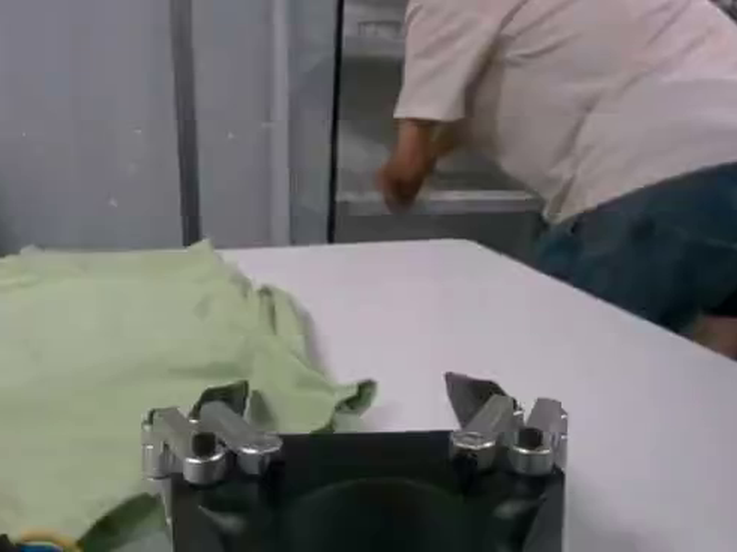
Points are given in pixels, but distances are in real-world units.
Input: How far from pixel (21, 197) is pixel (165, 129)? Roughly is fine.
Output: 0.5 m
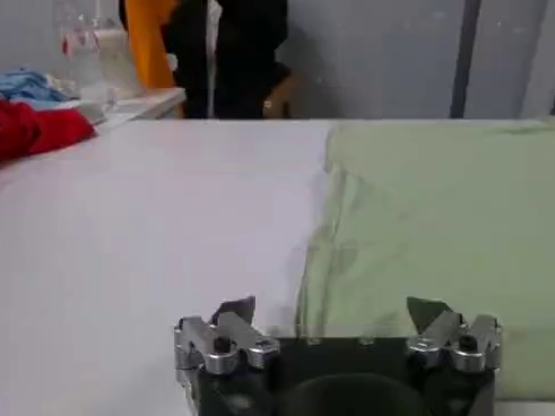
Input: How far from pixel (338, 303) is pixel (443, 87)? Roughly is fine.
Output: 1.8 m
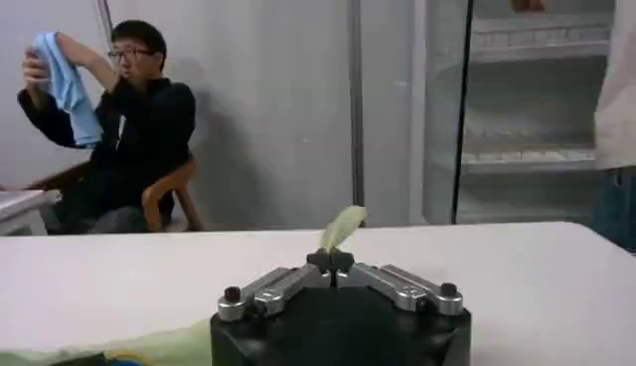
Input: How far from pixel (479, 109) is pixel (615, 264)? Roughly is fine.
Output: 1.2 m
